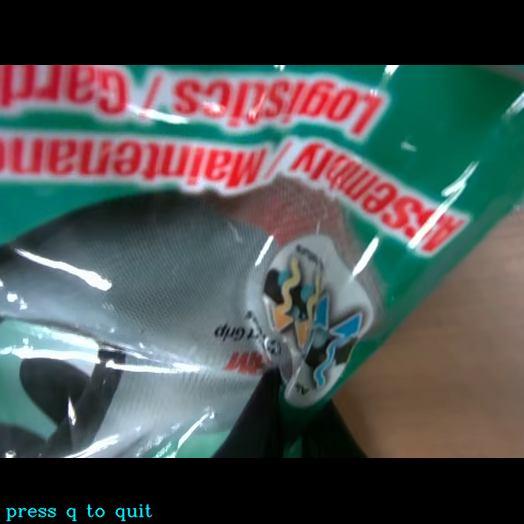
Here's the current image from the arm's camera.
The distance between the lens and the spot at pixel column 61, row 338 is 4 in.
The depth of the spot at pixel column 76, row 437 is 5 in.
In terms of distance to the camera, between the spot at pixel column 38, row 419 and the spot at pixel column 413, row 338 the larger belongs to the spot at pixel column 38, row 419.
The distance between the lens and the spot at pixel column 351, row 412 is 4 in.
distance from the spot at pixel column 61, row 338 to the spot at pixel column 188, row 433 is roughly 2 in
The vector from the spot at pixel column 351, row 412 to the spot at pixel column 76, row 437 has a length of 4 in.
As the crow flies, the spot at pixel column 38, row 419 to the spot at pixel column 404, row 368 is 5 in.
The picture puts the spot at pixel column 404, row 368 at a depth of 4 in.
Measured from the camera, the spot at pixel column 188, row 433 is 4 in away.
